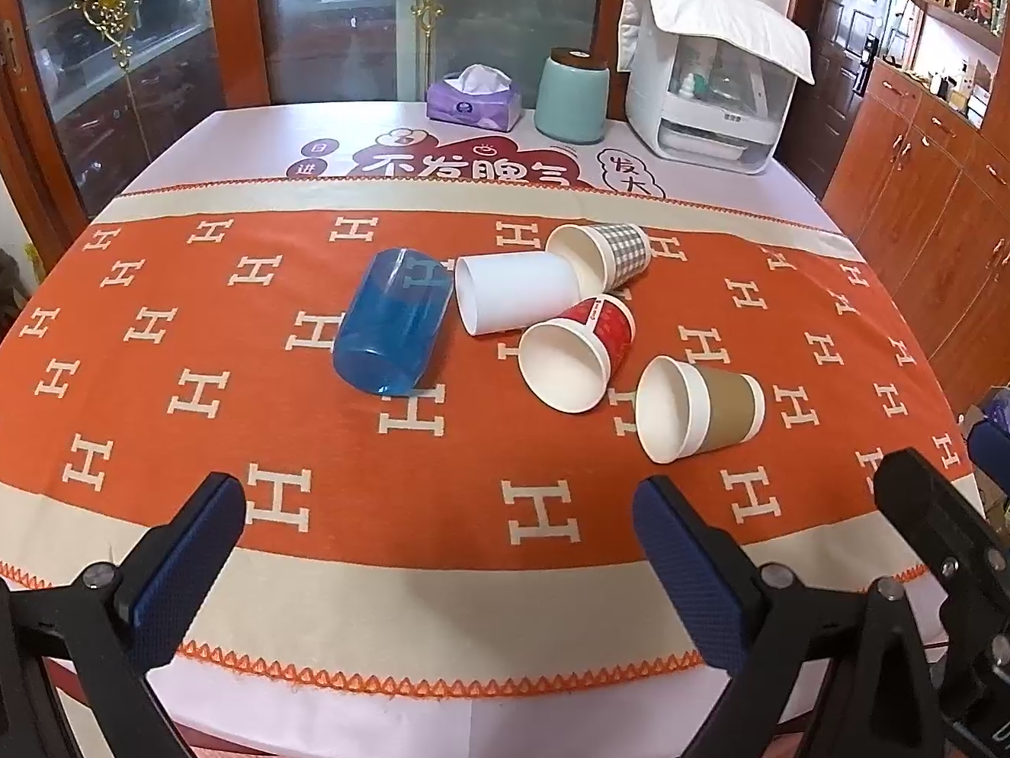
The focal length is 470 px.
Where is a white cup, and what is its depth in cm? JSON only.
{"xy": [505, 292], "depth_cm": 36.6}
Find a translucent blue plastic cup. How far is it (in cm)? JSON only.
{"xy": [391, 322], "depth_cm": 33.6}
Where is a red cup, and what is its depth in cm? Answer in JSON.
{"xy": [573, 354], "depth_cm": 32.5}
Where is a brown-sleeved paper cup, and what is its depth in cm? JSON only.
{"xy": [691, 409], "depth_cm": 27.2}
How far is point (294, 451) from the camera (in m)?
0.32
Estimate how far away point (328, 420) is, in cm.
33.9
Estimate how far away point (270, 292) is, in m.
0.43
